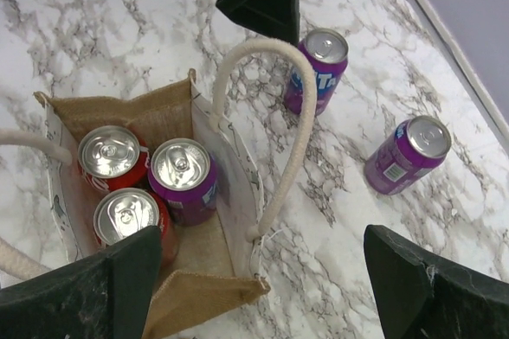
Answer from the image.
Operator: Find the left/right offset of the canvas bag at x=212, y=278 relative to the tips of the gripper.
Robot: Compared with the fingertips, the canvas bag sits off to the side by 43 mm to the left.
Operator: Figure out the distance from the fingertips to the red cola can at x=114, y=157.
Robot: Measured from the fingertips, the red cola can at x=114, y=157 is 221 mm away.
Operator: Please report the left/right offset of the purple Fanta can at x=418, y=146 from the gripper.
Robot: The side-to-side move that centers the gripper on the purple Fanta can at x=418, y=146 is 164 mm to the right.
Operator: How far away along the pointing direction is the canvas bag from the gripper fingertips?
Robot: The axial distance from the jaws to the canvas bag is 33 mm.
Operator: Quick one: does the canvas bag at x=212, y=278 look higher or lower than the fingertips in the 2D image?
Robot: In the 2D image, the canvas bag at x=212, y=278 appears lower than the fingertips.
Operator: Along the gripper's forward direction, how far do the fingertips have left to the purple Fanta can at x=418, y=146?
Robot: In the pointing direction, the distance still to close between the jaws and the purple Fanta can at x=418, y=146 is 192 mm.
